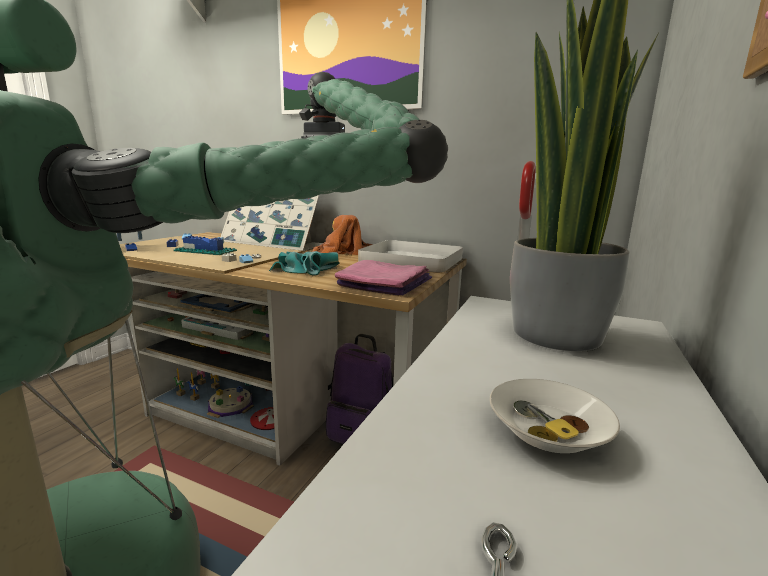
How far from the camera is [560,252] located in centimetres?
50.7

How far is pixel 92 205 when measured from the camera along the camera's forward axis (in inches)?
26.70

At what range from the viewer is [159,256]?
4.362 ft

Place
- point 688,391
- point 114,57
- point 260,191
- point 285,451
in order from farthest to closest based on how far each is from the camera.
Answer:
point 114,57 → point 285,451 → point 260,191 → point 688,391

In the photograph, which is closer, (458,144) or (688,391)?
(688,391)

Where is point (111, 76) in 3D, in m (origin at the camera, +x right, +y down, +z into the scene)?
(-1.346, -1.045, 1.992)

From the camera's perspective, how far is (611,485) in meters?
0.307

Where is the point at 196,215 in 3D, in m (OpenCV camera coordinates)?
(-0.334, -0.129, 0.718)

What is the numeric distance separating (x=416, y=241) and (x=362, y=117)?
681 mm

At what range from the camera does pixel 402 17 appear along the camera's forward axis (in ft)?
4.478

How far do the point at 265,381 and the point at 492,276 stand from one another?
2.967 ft

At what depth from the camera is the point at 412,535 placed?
26.0 centimetres

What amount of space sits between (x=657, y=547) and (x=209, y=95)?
2.059m

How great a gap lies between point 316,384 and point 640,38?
5.170 ft

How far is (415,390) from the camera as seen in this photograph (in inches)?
17.19

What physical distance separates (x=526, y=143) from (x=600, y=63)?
898 millimetres

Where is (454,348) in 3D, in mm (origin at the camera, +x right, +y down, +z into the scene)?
(96, 82, 547)

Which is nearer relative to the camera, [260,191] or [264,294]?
[260,191]

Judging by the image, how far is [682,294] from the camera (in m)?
0.665

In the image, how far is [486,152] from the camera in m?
1.369

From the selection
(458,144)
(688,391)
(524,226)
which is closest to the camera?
(688,391)

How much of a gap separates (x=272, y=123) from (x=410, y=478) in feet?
5.506

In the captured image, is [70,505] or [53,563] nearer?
[53,563]
